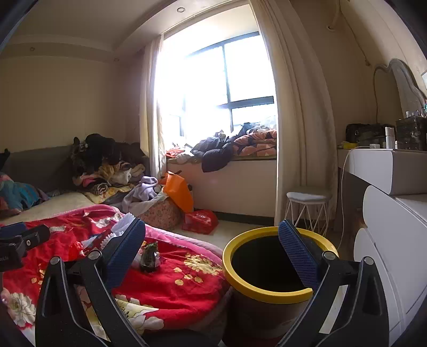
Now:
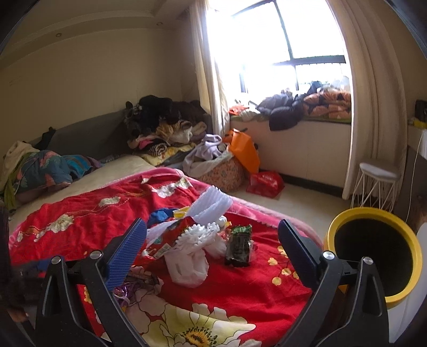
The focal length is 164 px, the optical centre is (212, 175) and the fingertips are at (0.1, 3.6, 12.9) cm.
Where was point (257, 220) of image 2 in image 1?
[169, 242]
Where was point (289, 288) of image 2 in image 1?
[191, 288]
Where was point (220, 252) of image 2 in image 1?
[136, 262]
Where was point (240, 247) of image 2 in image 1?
[149, 256]
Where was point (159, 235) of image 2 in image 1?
[87, 245]
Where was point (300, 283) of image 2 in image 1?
[202, 285]
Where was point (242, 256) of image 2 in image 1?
[151, 263]
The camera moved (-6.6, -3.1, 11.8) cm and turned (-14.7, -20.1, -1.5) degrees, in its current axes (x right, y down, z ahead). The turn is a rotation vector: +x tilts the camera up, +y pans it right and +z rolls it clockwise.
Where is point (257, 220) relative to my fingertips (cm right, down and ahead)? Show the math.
Same point in image 1: (169, 242)
Lens distortion: too large to triangulate
Estimated depth ≈ 35.0 cm
Right of the camera ≈ 10.1 cm
Down from the camera ≈ 10.2 cm
From the fingertips = (right, down, depth) − fingertips = (10.1, 10.2, 35.0) − (0.1, 3.6, 12.9) = (10.0, 6.6, 22.1) cm
Between the fingers? no
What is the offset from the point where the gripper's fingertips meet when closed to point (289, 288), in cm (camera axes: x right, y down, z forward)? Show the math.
Same point in image 1: (191, 288)
Lens distortion: too large to triangulate
Estimated depth ≈ 19.0 cm
Right of the camera ≈ 12.2 cm
Down from the camera ≈ 17.8 cm
From the fingertips = (right, down, depth) − fingertips = (12.2, 17.8, 19.0) − (0.1, 3.6, 12.9) = (12.1, 14.2, 6.1) cm
Between the fingers? no
